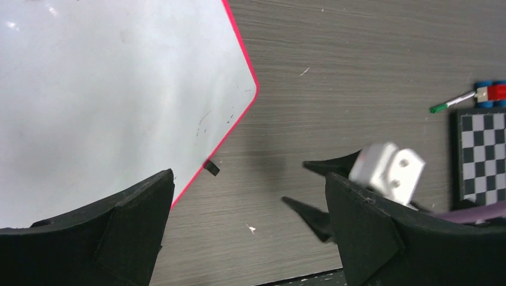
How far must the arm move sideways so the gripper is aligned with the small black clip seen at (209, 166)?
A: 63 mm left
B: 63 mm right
A
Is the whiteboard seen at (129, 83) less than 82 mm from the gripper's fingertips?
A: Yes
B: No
B
